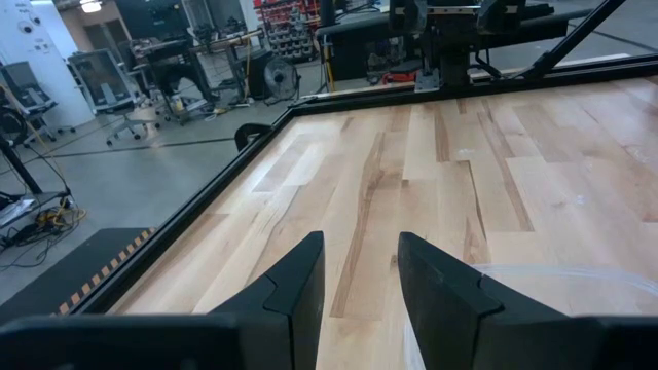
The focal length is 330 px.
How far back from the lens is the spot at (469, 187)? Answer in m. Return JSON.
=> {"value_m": 0.373}
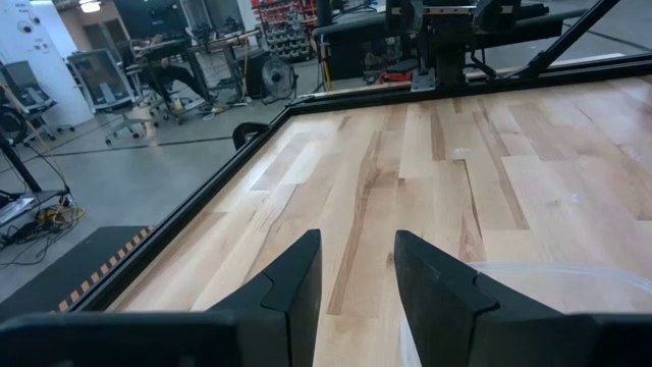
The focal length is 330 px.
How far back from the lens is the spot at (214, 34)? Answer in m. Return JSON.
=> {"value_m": 3.814}
